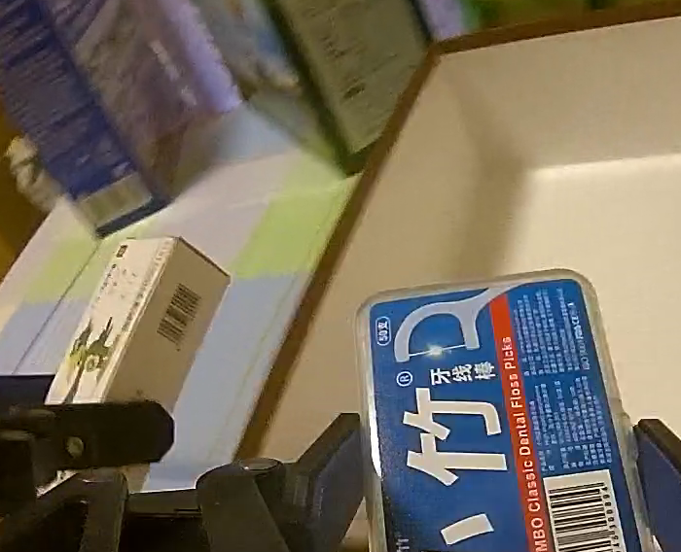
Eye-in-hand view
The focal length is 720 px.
front-most of the spot at (511, 476), the spot at (376, 339): The spot at (511, 476).
lens-to-spot at (133, 395) distance: 9 inches.
d(the spot at (662, 292), the spot at (376, 339)): 12 inches.
depth order the floss case at (513, 443) vs the spot at (662, 292) - farther: The spot at (662, 292).
the spot at (542, 341) depth estimate: 5 inches.
